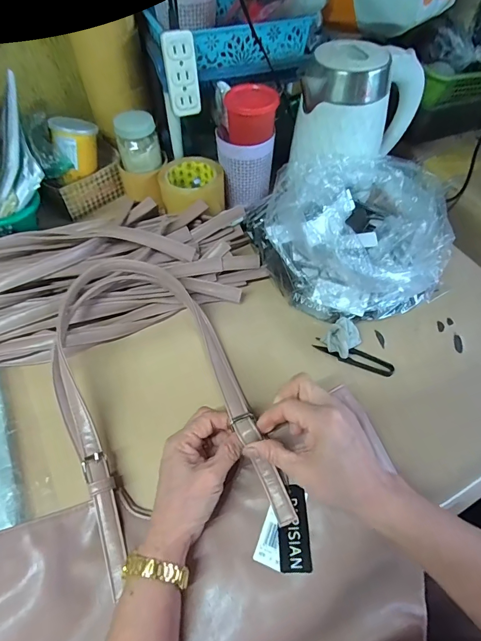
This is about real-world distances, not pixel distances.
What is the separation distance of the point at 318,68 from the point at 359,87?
0.062 metres

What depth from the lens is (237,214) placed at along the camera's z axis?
22.03 inches

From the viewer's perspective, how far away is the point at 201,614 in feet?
1.042

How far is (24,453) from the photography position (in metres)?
0.406

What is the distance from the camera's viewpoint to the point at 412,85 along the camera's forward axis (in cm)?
56.6

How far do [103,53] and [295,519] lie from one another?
68.1 cm

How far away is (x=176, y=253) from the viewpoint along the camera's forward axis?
513 mm

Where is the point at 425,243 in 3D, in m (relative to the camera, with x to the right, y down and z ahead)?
(0.248, -0.103, 0.499)

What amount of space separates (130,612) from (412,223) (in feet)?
1.723

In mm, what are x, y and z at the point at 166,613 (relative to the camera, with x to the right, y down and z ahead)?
(-57, 224, 286)

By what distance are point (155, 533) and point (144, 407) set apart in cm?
14.7

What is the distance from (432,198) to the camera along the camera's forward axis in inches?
20.31

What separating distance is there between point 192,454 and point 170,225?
1.140 feet

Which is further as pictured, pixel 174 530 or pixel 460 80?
pixel 460 80

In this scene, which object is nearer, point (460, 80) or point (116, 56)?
point (116, 56)

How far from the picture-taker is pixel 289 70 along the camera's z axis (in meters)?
0.556

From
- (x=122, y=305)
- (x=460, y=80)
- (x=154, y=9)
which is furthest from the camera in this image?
(x=460, y=80)

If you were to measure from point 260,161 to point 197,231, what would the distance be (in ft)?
0.502

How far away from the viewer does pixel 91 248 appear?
1.689 feet

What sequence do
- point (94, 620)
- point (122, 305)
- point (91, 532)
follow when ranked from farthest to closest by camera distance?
1. point (122, 305)
2. point (91, 532)
3. point (94, 620)

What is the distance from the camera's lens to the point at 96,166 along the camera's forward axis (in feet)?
2.047

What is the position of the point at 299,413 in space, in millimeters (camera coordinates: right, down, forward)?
(51, 80, 323)

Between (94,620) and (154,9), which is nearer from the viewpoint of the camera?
(94,620)
